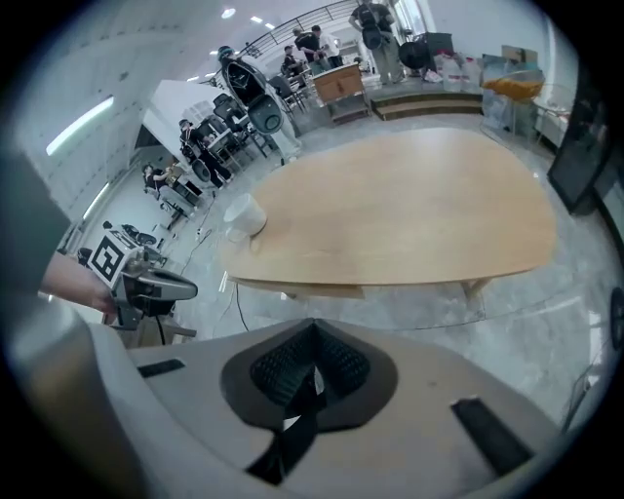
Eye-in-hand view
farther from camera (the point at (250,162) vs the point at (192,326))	point at (250,162)
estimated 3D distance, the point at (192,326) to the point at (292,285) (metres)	1.58
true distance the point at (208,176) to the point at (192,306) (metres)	2.66
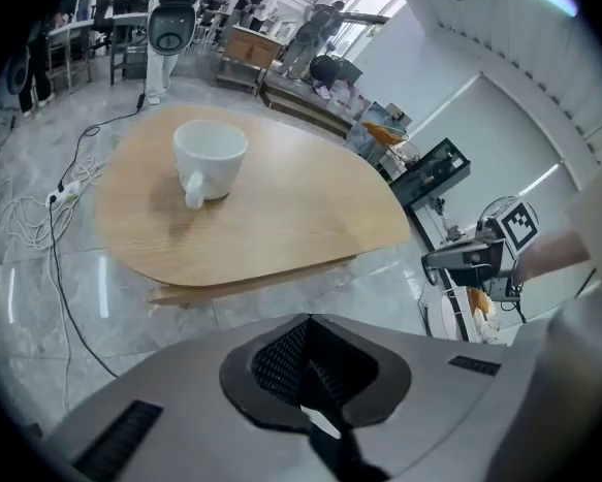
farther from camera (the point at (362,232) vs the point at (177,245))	point at (362,232)
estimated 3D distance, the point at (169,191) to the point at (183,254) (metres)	0.11
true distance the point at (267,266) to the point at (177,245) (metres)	0.13
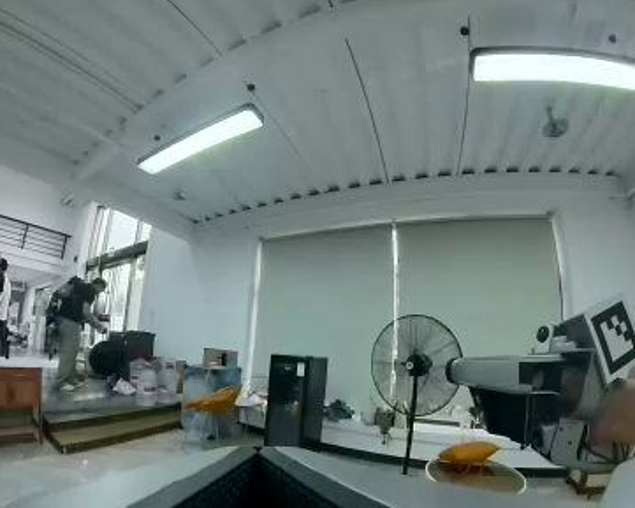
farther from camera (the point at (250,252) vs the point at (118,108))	point at (250,252)
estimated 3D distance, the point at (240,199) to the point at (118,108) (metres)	1.81
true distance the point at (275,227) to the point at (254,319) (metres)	1.26
